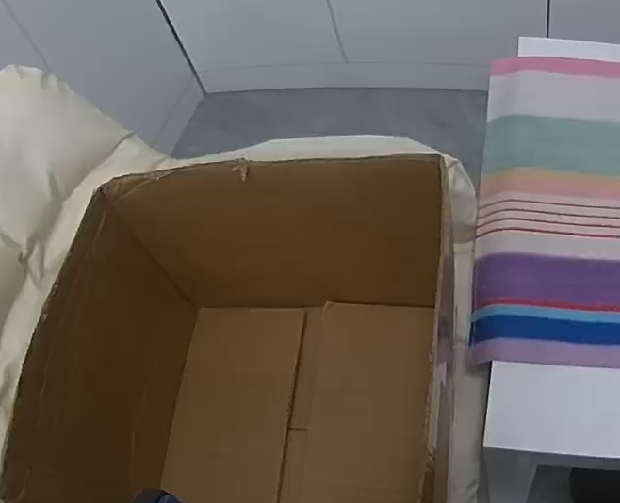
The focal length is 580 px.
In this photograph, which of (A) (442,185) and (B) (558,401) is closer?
(A) (442,185)

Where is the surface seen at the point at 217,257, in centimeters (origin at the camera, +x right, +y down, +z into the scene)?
(-8.7, 0.4, 54.0)

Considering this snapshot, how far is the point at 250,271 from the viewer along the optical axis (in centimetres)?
55.5

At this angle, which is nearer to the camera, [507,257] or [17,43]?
[507,257]

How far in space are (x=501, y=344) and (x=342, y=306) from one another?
169mm

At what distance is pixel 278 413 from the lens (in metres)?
0.538

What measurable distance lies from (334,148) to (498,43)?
768 millimetres

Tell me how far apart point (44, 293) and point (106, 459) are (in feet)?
0.663

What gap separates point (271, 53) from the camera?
1.358m

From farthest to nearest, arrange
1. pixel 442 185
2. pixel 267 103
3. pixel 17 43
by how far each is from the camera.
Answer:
pixel 267 103 → pixel 17 43 → pixel 442 185

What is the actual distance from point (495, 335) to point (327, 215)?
18.1 cm

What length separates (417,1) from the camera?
1.111 meters

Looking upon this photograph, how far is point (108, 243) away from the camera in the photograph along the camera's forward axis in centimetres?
48.7

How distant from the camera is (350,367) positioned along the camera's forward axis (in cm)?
54.1

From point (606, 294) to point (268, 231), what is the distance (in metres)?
0.307

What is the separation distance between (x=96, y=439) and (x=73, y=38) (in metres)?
0.909

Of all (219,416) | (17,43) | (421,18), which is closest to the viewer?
(219,416)

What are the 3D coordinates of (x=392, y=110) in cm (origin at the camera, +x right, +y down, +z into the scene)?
(18.1, -32.8, 130.8)

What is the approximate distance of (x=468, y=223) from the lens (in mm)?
570

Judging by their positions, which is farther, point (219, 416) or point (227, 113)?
point (227, 113)

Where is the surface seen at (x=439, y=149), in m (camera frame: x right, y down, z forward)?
(0.270, -0.222, 1.208)

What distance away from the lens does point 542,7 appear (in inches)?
40.15

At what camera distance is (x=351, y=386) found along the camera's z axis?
0.531m
